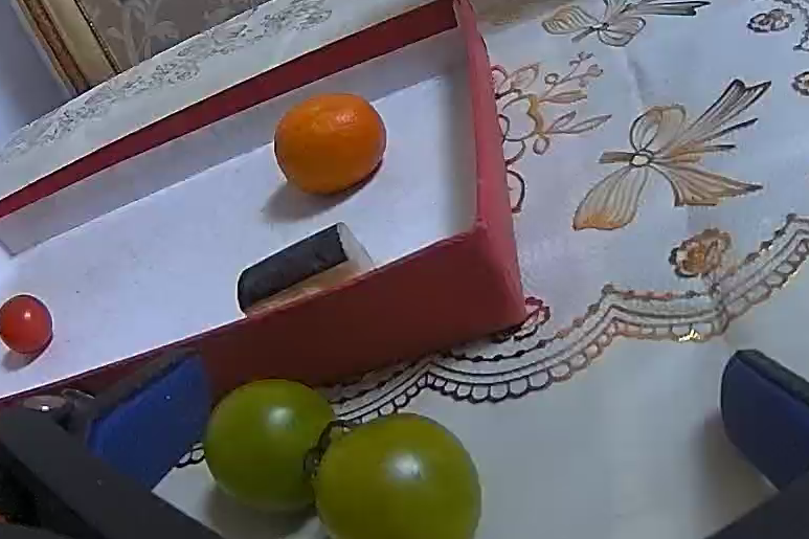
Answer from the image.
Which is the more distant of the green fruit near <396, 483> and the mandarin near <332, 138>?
mandarin
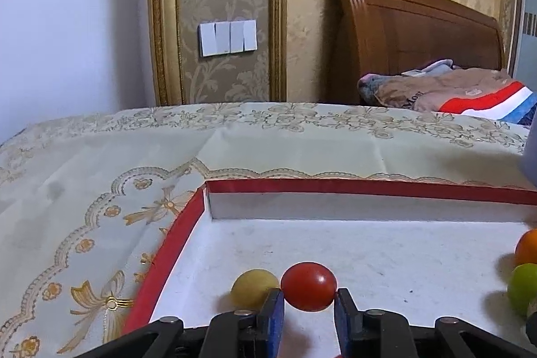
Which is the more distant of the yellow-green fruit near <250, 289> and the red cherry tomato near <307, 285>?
yellow-green fruit
